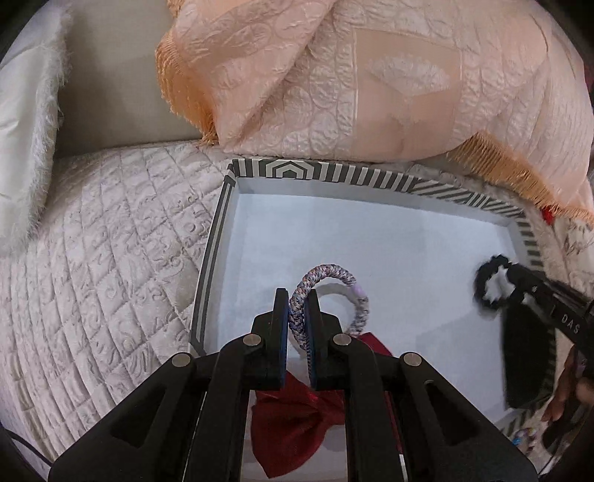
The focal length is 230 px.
<question>Please report the distance between the lens and the surface at (160, 281).</question>
<answer>14.9 cm</answer>
<question>Please report the distance between the lens and the surface at (200, 80).</question>
<answer>15.0 cm</answer>
<question>Please report the distance between the lens and the surface at (301, 369).</question>
<answer>12.6 cm</answer>
